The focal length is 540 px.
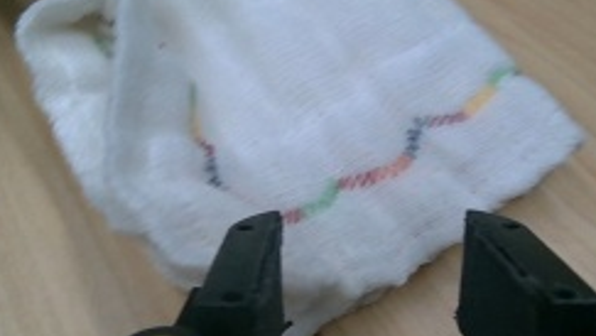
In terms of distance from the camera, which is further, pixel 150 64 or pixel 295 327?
pixel 150 64

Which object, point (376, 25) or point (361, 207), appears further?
point (376, 25)

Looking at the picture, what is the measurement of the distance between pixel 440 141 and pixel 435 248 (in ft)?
0.125

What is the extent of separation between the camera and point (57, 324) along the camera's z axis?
147 mm

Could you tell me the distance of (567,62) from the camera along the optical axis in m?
0.203

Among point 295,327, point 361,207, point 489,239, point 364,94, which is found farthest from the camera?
point 364,94

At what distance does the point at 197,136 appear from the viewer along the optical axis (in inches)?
6.97

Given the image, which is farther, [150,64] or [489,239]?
[150,64]

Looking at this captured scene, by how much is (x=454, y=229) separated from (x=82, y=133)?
11.4 cm

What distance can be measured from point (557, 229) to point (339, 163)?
71 mm

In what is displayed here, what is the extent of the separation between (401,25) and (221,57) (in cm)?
6.5

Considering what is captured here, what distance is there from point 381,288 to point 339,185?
0.035 metres

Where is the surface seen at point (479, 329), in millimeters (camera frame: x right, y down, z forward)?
(31, 28, 87)

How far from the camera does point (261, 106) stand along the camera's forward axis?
7.22 inches

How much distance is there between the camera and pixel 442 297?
14.9 centimetres

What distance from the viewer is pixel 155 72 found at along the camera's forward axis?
17.3 centimetres

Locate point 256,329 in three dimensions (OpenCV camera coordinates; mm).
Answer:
(-6, 22, 72)

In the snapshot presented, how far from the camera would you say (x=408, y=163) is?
0.169 meters

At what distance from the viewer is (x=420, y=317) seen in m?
0.146

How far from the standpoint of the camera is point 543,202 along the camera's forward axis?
0.546ft

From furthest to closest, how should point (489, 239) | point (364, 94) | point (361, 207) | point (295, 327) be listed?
point (364, 94)
point (361, 207)
point (295, 327)
point (489, 239)

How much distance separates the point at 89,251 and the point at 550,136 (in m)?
0.152

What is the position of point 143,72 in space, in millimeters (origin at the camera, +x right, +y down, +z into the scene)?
(-47, -29, 169)
